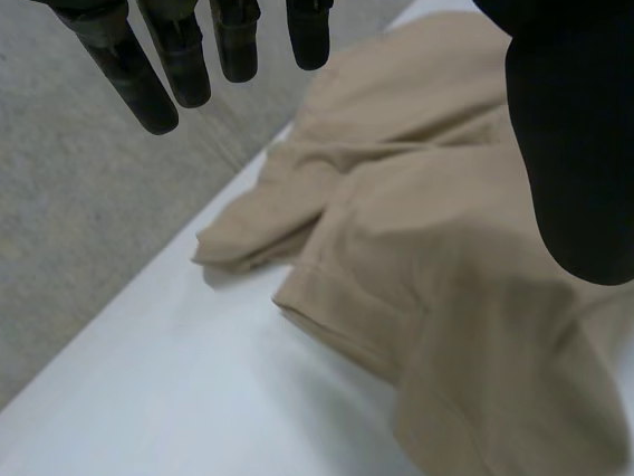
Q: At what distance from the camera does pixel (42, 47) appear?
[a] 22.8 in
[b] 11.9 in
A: a
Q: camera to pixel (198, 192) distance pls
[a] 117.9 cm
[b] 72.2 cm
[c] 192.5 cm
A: b
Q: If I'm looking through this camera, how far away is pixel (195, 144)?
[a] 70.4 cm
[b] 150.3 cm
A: a
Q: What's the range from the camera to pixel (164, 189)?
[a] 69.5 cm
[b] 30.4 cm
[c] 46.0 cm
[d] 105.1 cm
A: a
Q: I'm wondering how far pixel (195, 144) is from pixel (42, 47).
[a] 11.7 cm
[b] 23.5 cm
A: b
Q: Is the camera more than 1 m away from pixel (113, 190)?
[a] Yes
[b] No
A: b
